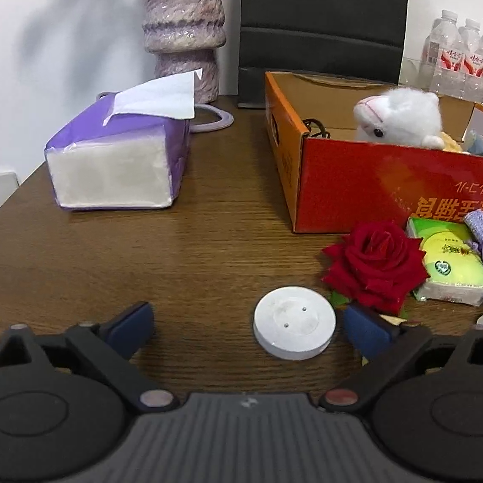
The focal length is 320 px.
Which side, left or right, should the arm veer to avoid clipping the red cardboard box at (337, 181)?
Left
Reading this photo right to left, which comes first, the purple tissue pack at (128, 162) or the round white disc?
The round white disc
If this image were split down the middle into two tiles, which tile would lack the purple tissue pack, right or left?
Right
